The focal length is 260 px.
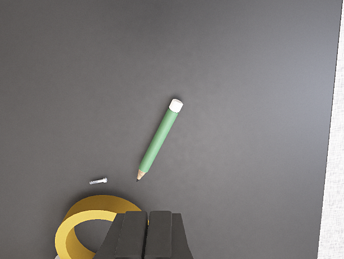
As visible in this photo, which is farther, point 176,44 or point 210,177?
point 210,177

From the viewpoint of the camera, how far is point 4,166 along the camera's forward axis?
10.42 inches

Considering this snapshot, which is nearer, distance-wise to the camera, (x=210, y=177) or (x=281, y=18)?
(x=281, y=18)

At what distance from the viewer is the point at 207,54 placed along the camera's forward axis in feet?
0.72

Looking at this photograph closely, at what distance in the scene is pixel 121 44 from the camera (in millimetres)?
218

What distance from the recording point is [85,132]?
24.9cm

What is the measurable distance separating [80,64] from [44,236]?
20.4cm

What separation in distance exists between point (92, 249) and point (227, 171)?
0.18m

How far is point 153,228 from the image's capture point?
9.2cm

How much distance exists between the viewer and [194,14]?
209 mm

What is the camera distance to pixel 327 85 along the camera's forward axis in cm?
22.8

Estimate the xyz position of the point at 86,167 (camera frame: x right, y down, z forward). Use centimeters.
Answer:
(-8.6, 3.8, 26.4)

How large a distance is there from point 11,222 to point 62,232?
0.241ft

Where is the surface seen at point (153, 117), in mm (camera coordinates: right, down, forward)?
(-17, -11, 242)

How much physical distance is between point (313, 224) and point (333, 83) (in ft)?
0.51

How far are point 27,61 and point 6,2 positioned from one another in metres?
0.04

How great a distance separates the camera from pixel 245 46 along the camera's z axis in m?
0.22

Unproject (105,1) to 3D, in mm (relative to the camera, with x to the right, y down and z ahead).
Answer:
(-52, -100, 206)

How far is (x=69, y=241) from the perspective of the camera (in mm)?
281

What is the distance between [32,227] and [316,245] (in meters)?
0.32
